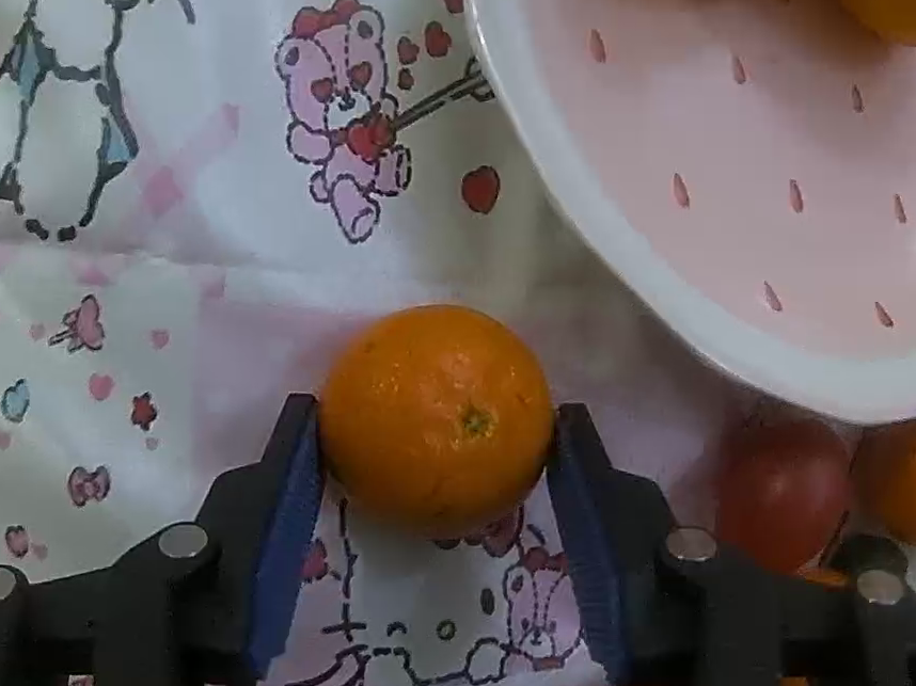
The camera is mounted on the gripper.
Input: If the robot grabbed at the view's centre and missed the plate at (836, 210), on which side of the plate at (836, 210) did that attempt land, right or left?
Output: left
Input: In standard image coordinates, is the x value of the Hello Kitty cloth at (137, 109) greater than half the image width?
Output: no
